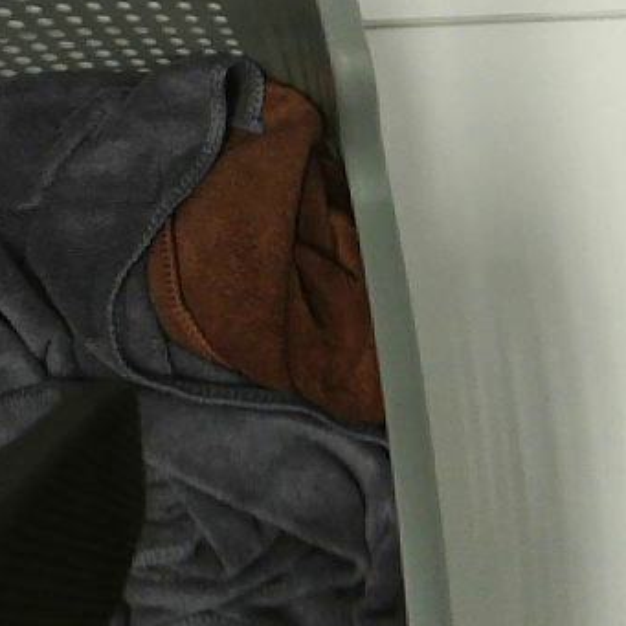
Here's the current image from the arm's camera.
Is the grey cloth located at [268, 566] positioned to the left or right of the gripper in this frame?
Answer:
Left.
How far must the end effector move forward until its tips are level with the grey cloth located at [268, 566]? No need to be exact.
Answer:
0.17 meters.
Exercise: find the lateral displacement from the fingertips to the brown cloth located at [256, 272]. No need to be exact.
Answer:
Left: 0.05 meters.
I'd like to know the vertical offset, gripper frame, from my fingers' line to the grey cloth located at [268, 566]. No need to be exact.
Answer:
Down: 0.18 meters.
